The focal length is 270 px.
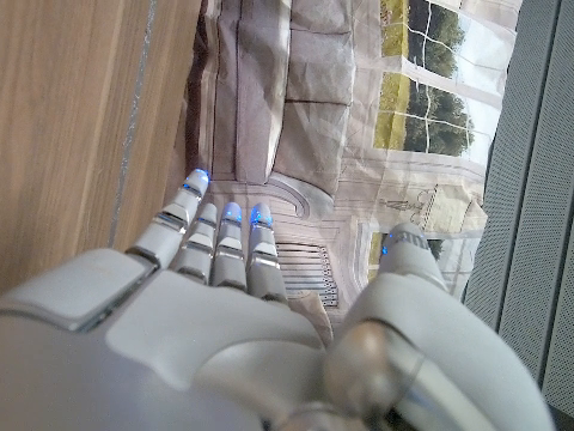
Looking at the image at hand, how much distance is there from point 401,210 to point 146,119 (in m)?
0.574

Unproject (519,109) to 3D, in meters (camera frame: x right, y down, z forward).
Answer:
(1.141, -0.483, 1.491)

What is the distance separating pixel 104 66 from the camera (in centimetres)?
24.3

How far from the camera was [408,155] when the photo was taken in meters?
0.643

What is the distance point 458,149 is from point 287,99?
0.413 meters

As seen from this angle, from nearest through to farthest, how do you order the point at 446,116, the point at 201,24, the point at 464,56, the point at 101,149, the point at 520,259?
the point at 101,149 → the point at 201,24 → the point at 446,116 → the point at 464,56 → the point at 520,259

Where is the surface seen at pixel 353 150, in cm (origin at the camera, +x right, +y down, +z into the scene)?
(14.6, -13.6, 63.4)

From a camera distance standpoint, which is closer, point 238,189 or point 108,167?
point 108,167

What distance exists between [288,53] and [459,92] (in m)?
0.433

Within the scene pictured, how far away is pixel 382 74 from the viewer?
24.42 inches

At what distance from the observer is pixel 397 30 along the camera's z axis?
2.114 ft

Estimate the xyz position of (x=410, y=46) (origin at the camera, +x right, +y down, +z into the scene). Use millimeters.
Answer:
(275, -355, 658)

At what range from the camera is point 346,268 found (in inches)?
26.66

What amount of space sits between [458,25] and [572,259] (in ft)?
3.423

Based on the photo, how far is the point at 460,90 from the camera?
72.1 cm

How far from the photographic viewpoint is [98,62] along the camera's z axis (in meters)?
0.233

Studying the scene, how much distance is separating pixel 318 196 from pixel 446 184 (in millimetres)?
292

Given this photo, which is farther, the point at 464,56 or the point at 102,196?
the point at 464,56

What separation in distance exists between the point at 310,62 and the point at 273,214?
0.319m

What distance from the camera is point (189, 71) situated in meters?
0.590

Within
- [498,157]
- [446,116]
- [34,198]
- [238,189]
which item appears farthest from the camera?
[498,157]

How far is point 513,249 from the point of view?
54.20 inches

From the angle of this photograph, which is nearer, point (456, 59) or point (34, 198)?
point (34, 198)
